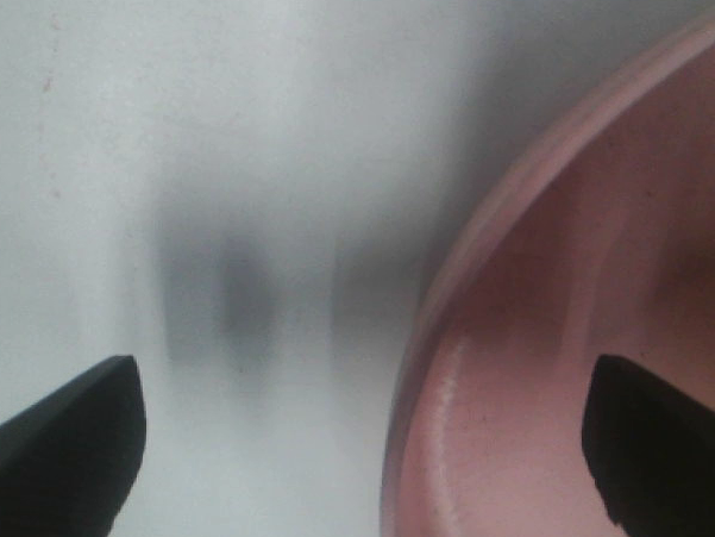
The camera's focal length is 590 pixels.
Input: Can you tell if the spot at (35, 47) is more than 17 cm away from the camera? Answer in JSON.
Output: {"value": false}
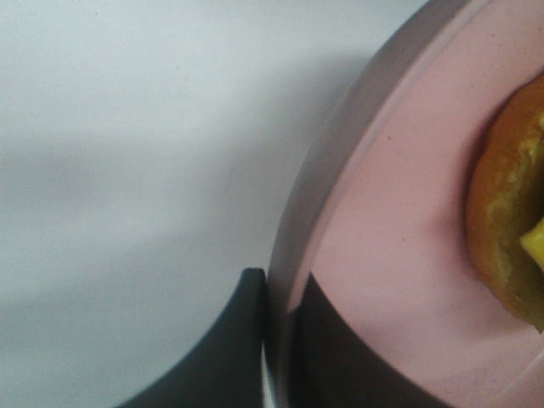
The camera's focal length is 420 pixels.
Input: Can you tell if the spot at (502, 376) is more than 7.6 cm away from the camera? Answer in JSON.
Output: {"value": true}
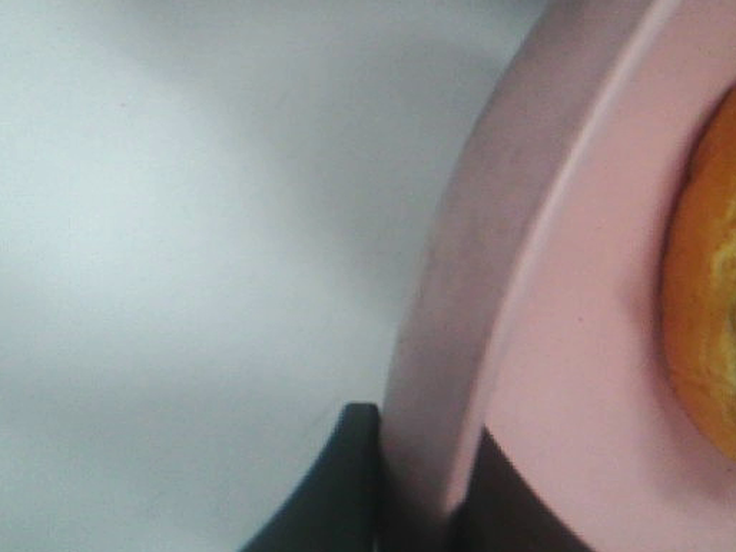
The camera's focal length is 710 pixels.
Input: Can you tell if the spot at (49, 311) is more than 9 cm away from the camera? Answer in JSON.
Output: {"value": true}
